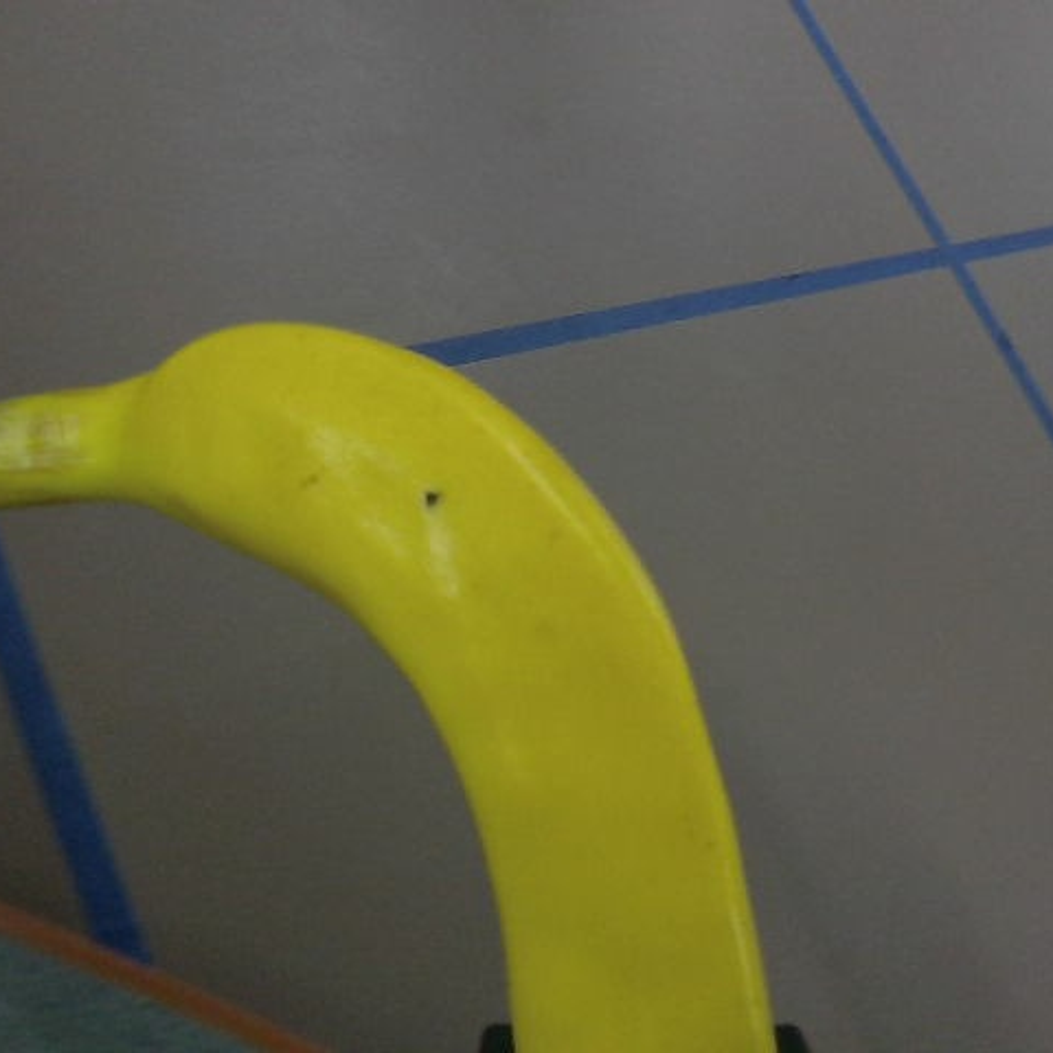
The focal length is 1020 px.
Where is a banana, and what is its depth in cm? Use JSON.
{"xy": [343, 459], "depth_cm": 13.6}
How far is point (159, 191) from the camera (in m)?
0.318
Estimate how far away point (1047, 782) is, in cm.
32.7
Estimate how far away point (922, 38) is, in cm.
46.3
